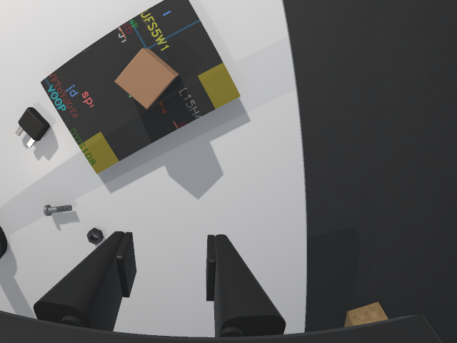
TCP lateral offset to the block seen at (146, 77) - 3.9 cm to the left
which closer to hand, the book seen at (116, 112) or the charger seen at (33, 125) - the book
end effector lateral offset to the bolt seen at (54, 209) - 18.4 cm to the left
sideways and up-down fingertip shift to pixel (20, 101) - 21.6 cm to the left; 3.3 cm up
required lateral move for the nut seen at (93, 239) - left
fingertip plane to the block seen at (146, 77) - 19.0 cm
